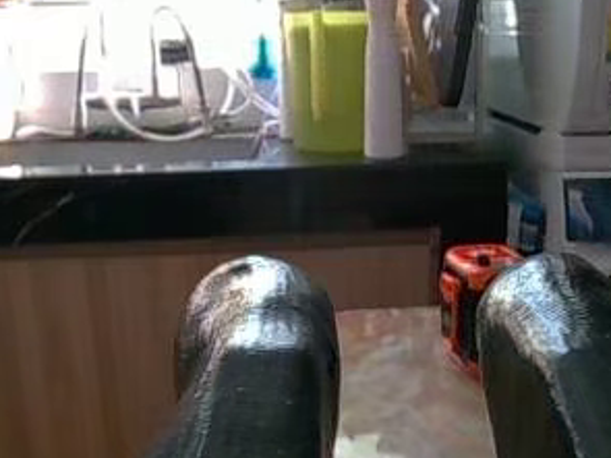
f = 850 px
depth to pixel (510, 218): 1.105 metres
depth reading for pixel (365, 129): 1.151 metres
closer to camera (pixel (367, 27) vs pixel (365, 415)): Pixel (365, 415)
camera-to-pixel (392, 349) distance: 0.731 metres
